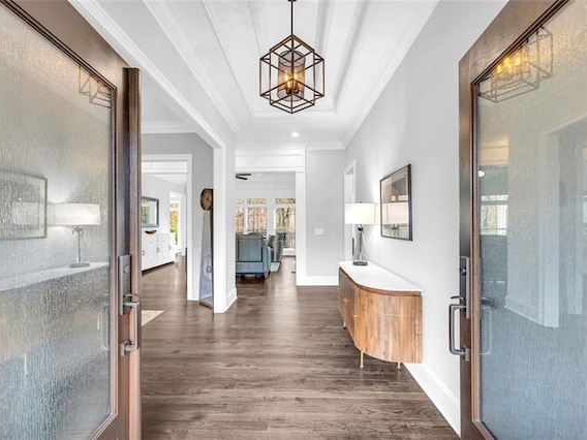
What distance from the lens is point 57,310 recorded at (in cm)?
103

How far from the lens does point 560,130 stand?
3.08 ft

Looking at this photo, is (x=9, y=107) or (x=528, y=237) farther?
(x=528, y=237)

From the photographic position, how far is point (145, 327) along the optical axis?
11.5 feet

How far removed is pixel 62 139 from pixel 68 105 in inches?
5.4

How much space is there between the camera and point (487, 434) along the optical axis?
1120 mm

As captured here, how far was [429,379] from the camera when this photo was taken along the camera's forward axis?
213 centimetres

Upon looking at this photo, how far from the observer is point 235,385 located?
226 centimetres

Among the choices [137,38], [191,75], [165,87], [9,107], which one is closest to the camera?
[9,107]

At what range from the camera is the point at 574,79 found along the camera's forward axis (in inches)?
35.1

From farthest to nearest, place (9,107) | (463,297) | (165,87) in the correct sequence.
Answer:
(165,87)
(463,297)
(9,107)

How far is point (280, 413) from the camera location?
195 cm

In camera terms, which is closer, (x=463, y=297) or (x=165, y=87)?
(x=463, y=297)

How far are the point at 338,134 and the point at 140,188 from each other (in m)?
4.30

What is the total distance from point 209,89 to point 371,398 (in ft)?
10.8

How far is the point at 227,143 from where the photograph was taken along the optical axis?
4.36 meters

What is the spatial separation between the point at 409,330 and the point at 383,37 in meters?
2.42

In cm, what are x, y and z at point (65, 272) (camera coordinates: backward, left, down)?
(-106, 86, 20)

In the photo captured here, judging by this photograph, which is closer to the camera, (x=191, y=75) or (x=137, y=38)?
(x=137, y=38)

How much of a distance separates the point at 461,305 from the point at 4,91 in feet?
5.88

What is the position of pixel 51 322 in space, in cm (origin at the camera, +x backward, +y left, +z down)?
(-101, 87, 37)

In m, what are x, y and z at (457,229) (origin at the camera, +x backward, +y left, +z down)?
(-1.77, -0.99, 0.06)

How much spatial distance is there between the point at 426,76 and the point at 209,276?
3.82 m
